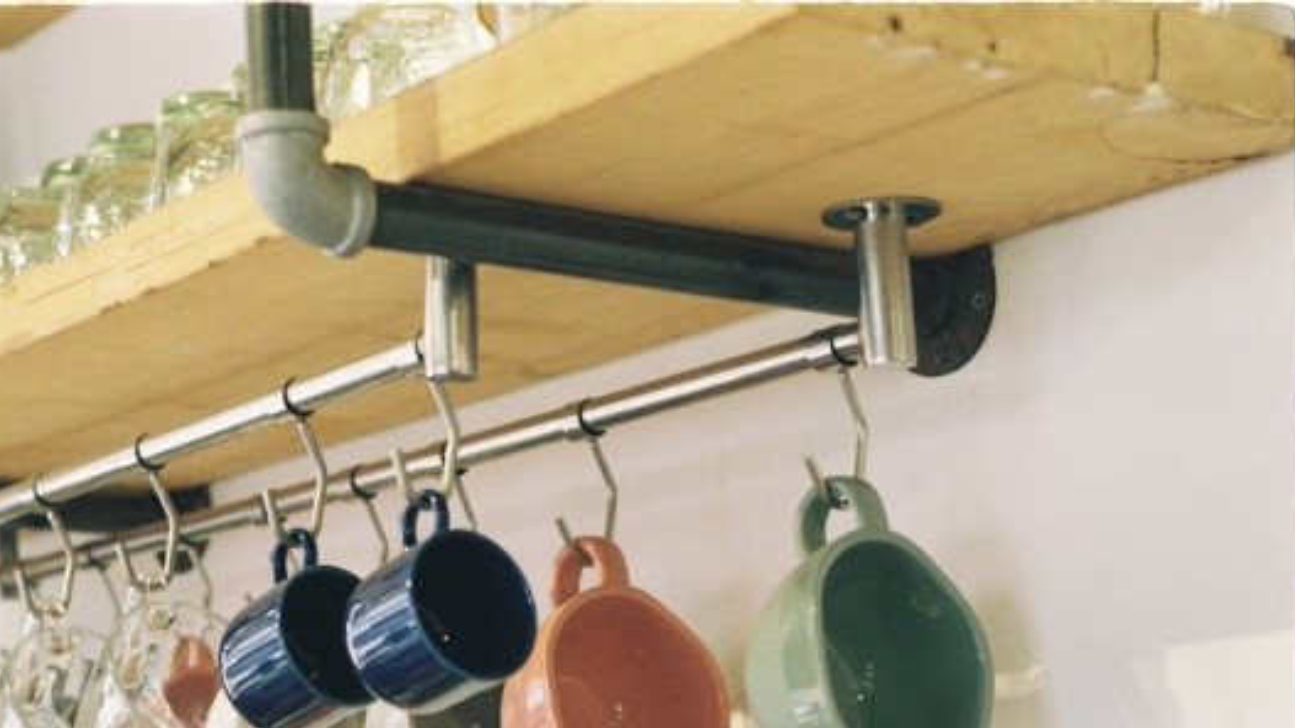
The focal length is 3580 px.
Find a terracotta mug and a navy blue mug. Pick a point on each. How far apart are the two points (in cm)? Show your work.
Terracotta mug: at (615, 704), depth: about 144.6 cm
Navy blue mug: at (441, 616), depth: about 134.3 cm
Difference in the image plane: about 8.0 cm
Depth difference = 144.6 - 134.3 = 10.3 cm
Total distance = sqrt(difference in the image plane^2 + depth difference^2) = sqrt(8.0^2 + 10.3^2) = 13.0 cm
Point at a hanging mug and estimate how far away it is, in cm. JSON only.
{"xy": [868, 660], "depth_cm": 137.9}
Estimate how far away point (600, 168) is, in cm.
128.9
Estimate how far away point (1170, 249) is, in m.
1.35
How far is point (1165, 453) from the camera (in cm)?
134.7
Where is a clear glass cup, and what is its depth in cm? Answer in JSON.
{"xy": [156, 707], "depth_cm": 154.9}
